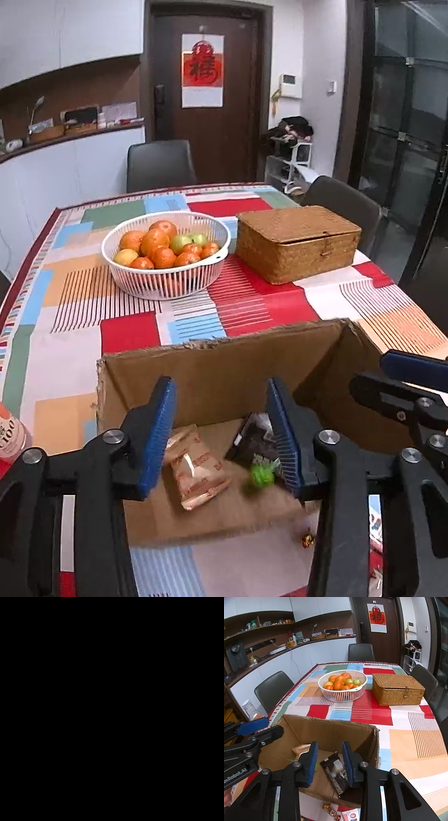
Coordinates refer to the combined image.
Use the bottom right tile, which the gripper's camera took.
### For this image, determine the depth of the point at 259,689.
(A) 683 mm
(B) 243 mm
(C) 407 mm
(A)

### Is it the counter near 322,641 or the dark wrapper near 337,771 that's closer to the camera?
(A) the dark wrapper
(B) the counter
(A)

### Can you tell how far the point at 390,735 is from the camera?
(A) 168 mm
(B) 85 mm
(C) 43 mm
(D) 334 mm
(D)

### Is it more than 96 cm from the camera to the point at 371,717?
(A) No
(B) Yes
(A)

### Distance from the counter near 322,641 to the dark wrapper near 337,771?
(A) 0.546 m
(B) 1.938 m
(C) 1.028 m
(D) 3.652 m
(B)

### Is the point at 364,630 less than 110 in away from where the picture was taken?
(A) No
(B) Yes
(B)

